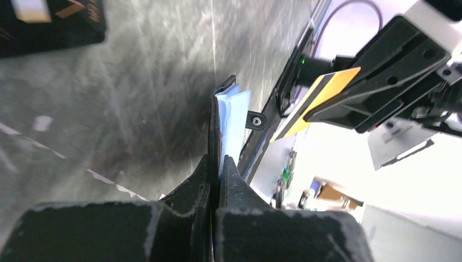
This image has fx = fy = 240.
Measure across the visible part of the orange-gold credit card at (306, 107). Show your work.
True span ≈ 8.1 cm
Edges: (278, 138), (342, 70)
Span in the image = √((342 - 278)² + (138 - 70)²) = 93 px
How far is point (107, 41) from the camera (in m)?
0.117
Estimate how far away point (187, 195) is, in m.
0.084
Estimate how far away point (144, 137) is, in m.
0.162
